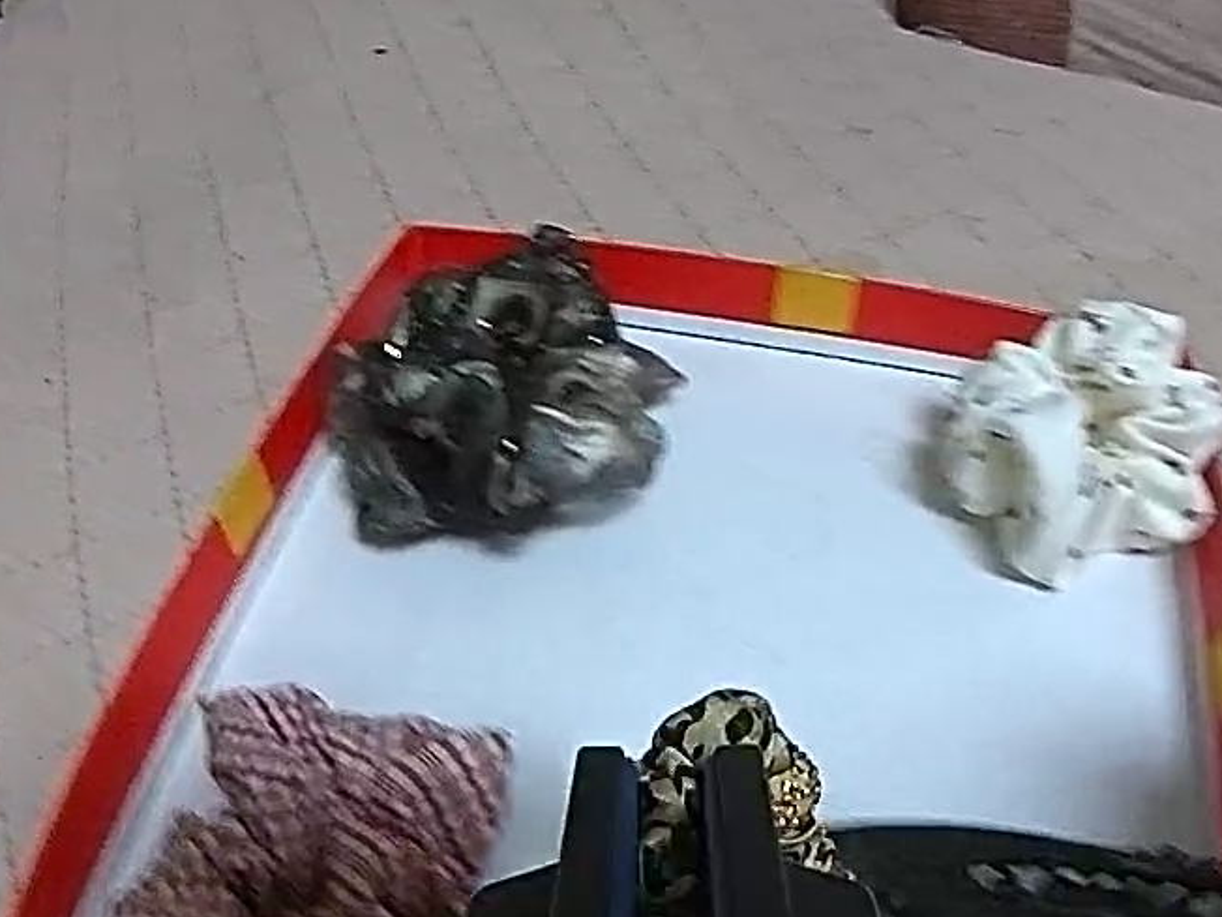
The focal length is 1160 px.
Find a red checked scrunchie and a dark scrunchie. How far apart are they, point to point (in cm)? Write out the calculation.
Red checked scrunchie: at (327, 850), depth ≈ 21.9 cm
Dark scrunchie: at (497, 404), depth ≈ 28.9 cm
Gap across the image ≈ 9.8 cm
Depth gap = 28.9 - 21.9 = 7.0 cm
Total distance = sqrt(gap across the image^2 + depth gap^2) = sqrt(9.8^2 + 7.0^2) = 12.0 cm
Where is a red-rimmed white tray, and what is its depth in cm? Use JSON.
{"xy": [229, 511], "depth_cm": 28.9}
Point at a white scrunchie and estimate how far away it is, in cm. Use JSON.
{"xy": [1086, 439], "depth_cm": 28.6}
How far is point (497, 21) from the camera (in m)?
0.545
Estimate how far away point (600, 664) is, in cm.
28.6
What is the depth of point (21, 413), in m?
0.358
